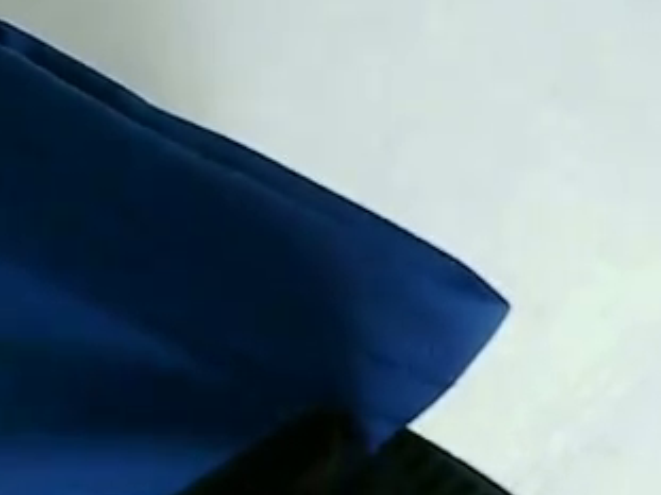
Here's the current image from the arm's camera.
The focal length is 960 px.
1. Using depth, how far is point (400, 77) from point (521, 175)?
~4.9 cm.
2. Estimate depth: point (521, 175).
~29.7 cm.
3. Is point (400, 77) more distant from the camera than 20 cm?
Yes.
